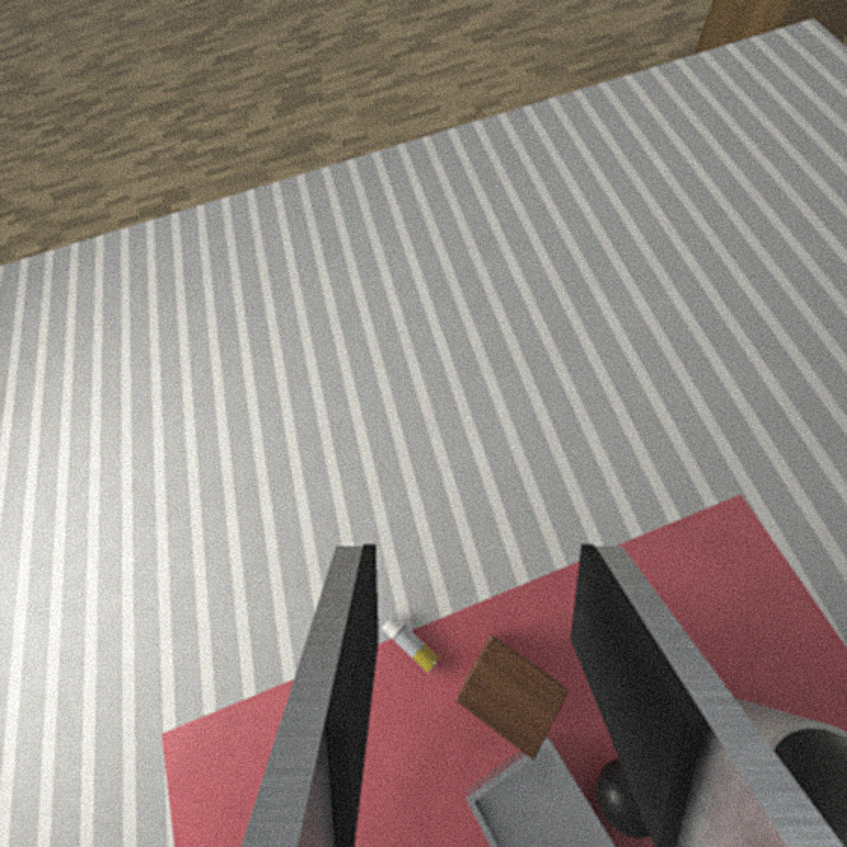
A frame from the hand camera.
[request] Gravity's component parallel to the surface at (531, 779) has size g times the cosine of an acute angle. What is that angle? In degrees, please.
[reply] 90
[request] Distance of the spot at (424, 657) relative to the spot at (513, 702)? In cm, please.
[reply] 11.1
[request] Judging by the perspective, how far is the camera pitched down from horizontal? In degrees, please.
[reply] 66
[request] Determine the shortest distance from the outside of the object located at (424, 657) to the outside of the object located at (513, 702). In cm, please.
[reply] 2.5
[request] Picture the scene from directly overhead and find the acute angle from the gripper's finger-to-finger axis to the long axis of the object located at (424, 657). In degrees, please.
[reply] 41
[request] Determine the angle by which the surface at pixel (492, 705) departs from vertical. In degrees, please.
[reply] 90
